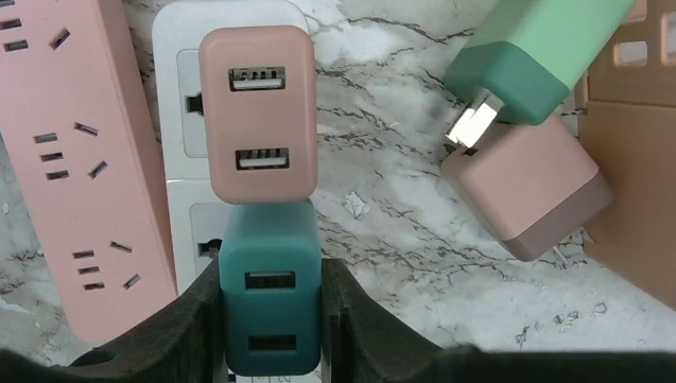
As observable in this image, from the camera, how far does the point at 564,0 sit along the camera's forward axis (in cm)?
13.8

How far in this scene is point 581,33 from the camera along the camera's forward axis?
140 millimetres

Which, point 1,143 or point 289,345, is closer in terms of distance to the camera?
point 289,345

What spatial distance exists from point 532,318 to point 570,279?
0.078ft

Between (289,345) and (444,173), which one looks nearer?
(289,345)

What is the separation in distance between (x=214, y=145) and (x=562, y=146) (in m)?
0.120

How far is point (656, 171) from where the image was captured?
0.501 feet

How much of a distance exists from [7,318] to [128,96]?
0.123 meters

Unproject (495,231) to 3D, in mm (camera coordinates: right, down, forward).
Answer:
(57, 15, 174)

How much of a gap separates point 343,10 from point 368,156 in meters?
0.055

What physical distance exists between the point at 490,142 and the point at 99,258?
144mm

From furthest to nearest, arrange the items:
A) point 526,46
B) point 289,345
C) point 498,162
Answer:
point 498,162
point 526,46
point 289,345

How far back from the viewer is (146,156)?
0.153 metres

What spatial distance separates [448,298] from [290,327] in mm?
107

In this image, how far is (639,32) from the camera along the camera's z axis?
5.96 inches

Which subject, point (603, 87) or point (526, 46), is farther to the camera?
point (603, 87)

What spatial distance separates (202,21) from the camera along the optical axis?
0.455 ft

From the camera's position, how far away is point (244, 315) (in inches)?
4.46

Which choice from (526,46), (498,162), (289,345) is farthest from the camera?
(498,162)

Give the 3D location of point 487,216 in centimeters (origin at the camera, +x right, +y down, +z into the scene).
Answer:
(5.3, 0.9, 17.0)

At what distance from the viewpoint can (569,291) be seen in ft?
0.683

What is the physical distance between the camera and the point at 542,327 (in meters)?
0.212

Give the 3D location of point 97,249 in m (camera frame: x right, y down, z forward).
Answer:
(-0.085, 0.021, 0.155)
